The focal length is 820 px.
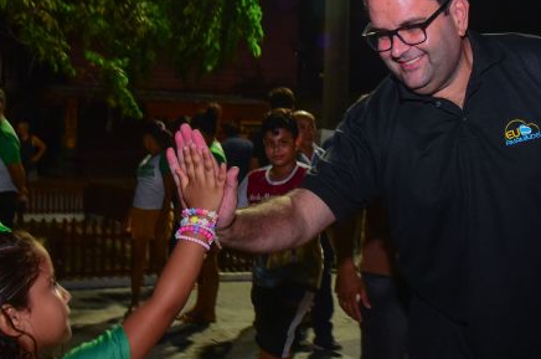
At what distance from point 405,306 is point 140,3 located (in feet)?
24.7

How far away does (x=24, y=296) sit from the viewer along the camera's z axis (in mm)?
2233

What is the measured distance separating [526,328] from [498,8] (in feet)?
108

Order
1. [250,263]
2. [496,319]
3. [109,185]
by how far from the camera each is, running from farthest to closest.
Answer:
1. [109,185]
2. [250,263]
3. [496,319]

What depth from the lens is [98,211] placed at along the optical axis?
18.4 meters

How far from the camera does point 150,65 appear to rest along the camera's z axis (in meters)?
11.5

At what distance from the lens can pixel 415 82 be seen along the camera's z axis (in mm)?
2791

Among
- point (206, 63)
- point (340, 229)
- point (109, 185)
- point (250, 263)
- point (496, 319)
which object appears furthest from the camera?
point (109, 185)

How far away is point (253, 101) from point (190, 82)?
8.98ft

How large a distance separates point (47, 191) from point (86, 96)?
7.50m

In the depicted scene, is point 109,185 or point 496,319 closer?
point 496,319

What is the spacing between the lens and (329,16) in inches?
407

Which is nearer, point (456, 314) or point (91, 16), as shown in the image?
point (456, 314)

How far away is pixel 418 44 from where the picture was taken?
274cm

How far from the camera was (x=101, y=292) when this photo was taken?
33.2 feet

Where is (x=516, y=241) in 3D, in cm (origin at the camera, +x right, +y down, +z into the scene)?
(80, 20, 271)

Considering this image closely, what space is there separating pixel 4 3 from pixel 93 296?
354 centimetres

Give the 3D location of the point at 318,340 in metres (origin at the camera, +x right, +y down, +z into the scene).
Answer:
(0.45, 1.51, 7.72)

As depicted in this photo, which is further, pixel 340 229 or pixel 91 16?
pixel 91 16

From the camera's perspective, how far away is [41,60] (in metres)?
10.3

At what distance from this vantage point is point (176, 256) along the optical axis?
235 centimetres

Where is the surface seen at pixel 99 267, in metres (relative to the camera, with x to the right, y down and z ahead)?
(-2.26, 1.17, 10.82)

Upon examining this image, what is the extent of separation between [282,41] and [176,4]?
2202 cm
